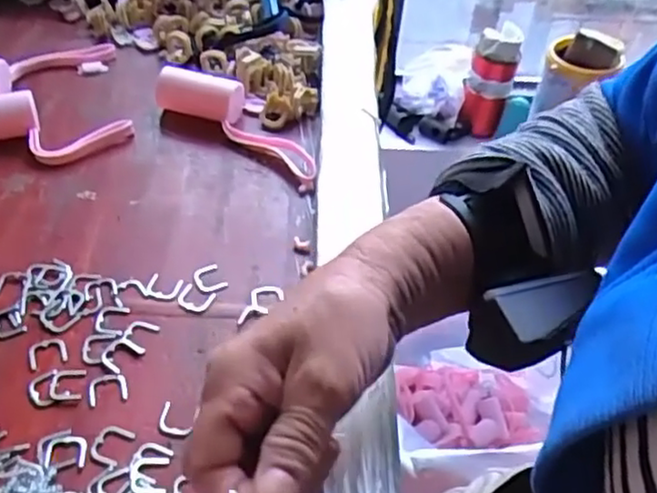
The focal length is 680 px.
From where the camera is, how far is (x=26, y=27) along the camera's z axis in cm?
61.2

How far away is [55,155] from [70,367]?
18.1 centimetres

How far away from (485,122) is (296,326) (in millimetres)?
1116

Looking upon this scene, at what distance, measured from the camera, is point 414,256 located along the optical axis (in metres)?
0.29

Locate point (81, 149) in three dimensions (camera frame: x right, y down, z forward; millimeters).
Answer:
(-175, -68, 472)

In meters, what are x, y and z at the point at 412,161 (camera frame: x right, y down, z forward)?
(0.153, -0.156, 1.260)

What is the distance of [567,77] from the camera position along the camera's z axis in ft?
3.91

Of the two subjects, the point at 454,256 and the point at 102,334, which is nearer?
the point at 454,256

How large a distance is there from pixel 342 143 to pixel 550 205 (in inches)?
21.22

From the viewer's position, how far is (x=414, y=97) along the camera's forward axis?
52.89 inches

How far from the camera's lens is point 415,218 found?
0.30 meters

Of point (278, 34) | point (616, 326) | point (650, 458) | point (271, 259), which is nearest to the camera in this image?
point (650, 458)

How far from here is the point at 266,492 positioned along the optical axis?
239 millimetres

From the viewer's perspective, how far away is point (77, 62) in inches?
22.15

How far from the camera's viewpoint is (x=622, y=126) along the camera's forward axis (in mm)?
329

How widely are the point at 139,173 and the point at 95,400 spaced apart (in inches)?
7.21

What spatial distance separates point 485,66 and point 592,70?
0.18 m

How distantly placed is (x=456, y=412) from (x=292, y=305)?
2.676 ft

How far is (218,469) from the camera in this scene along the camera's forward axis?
24.4 centimetres

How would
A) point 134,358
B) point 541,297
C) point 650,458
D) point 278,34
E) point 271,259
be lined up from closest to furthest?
1. point 650,458
2. point 541,297
3. point 134,358
4. point 271,259
5. point 278,34

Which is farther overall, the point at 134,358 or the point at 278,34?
the point at 278,34

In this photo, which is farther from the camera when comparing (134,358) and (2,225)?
(2,225)

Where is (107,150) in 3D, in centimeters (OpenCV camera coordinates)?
(-15.9, -6.9, 48.3)
